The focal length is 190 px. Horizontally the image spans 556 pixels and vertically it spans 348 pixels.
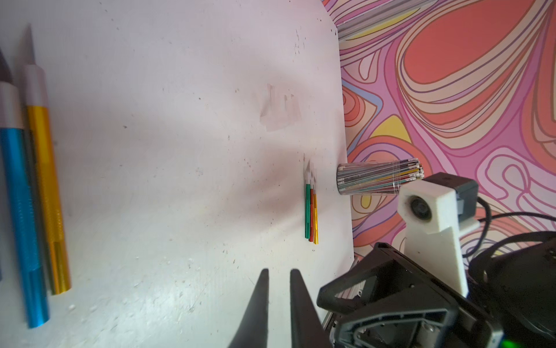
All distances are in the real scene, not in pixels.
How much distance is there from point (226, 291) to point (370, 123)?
62.1 cm

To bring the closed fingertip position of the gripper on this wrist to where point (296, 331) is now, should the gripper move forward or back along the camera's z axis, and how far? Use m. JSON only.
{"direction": "back", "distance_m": 0.030}

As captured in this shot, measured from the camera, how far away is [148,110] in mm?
150

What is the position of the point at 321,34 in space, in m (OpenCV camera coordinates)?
(0.108, -0.326, 0.493)

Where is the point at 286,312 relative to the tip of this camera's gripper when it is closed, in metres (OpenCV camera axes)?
(0.011, 0.148, 0.197)

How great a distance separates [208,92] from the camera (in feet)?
0.647

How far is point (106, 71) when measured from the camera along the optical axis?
0.426 feet

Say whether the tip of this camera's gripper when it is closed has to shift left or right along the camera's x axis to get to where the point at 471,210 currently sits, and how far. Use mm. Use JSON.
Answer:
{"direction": "right", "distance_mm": 146}

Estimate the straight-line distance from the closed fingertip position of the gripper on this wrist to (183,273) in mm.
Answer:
113

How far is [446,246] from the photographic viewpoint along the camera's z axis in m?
0.157

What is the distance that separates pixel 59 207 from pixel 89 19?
11.1 cm

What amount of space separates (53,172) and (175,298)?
0.118m

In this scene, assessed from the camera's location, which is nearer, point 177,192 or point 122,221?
point 122,221

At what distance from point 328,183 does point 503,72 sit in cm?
49.1

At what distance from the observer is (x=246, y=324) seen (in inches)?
2.46

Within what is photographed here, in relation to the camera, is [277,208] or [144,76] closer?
[144,76]

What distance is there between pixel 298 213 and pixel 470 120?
526 mm

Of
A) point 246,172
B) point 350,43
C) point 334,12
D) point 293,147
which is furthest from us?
point 350,43

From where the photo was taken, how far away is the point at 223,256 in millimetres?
202

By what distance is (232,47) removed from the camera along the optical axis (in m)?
0.230

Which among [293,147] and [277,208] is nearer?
[277,208]

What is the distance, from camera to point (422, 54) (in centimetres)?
55.2

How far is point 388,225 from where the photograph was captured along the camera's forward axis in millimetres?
623

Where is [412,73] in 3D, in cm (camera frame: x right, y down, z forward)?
(39.2, -26.8, 56.9)

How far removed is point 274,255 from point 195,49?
0.823 ft

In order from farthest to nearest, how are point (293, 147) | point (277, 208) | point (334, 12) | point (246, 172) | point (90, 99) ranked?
point (334, 12) → point (293, 147) → point (277, 208) → point (246, 172) → point (90, 99)

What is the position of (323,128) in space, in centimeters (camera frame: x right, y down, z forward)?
(10.6, -9.6, 46.2)
